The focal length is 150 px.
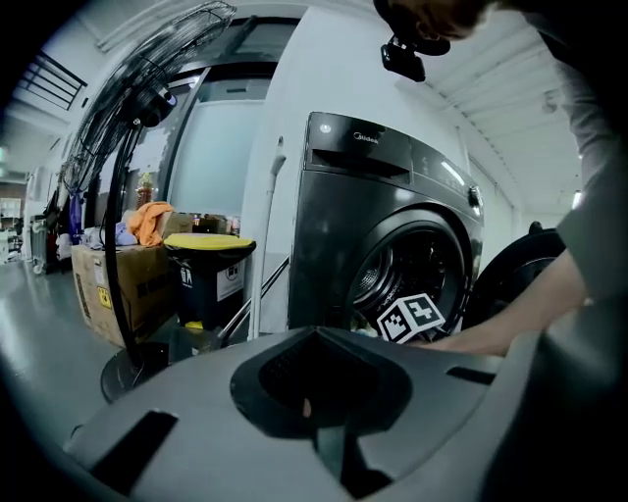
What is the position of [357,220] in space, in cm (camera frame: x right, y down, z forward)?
(7.6, -5.5, 23.6)

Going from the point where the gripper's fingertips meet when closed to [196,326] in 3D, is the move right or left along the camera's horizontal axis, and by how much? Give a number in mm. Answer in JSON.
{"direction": "left", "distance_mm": 641}

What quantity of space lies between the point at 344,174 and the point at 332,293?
0.672 ft

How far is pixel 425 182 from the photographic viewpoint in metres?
0.240

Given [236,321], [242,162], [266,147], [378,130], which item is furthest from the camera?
[242,162]

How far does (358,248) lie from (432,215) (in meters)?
0.188

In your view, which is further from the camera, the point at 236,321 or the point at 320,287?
the point at 236,321

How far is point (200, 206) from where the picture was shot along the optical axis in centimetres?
115.5

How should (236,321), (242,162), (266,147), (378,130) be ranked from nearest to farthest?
1. (378,130)
2. (236,321)
3. (266,147)
4. (242,162)

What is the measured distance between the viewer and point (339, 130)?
0.715 feet

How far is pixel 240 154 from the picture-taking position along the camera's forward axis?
1.134 m

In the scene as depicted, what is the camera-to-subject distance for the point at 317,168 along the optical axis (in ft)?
0.731

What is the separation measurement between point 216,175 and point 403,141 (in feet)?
4.846

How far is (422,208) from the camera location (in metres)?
0.251

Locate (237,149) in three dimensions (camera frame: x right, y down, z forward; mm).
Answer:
(-683, -964, 1123)

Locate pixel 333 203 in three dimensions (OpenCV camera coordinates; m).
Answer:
(0.034, -0.081, 0.230)

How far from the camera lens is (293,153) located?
90.5cm

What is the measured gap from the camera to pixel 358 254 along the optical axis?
24.4 centimetres

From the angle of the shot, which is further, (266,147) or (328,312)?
(266,147)

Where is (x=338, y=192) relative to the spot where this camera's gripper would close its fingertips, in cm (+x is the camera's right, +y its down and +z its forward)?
(3.4, -15.2, 11.9)

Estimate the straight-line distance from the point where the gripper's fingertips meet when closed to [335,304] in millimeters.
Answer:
153

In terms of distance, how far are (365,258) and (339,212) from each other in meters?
0.090

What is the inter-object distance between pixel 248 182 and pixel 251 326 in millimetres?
844

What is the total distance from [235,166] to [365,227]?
141.1 centimetres

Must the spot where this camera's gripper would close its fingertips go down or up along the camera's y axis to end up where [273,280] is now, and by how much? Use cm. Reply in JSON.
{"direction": "down", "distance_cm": 7.9}

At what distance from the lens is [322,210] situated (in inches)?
9.05

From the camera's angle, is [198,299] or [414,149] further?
[198,299]
